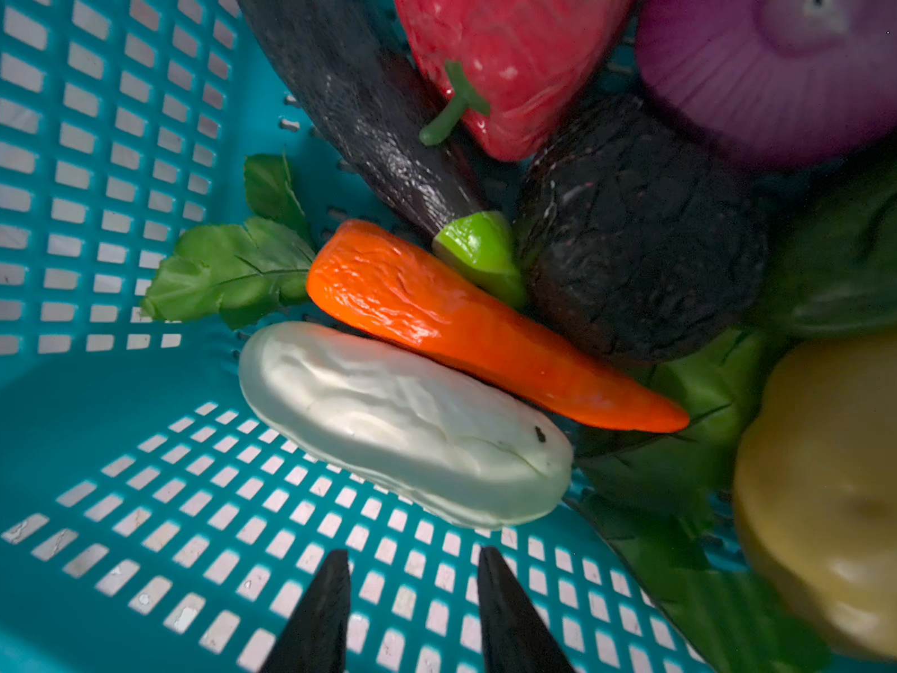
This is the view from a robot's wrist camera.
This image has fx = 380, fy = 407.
If this photo were mirrored left-to-right, would the orange carrot then appear to the left of the red pepper at (514, 64)?
=> no
To shift a zoomed-in viewing window from the red pepper at (514, 64) over to the orange carrot, would the window move right or left?
=> left
After a quarter turn clockwise of the image, which of the orange carrot or the red pepper at (514, 64) lies closer to the right edge?
=> the red pepper
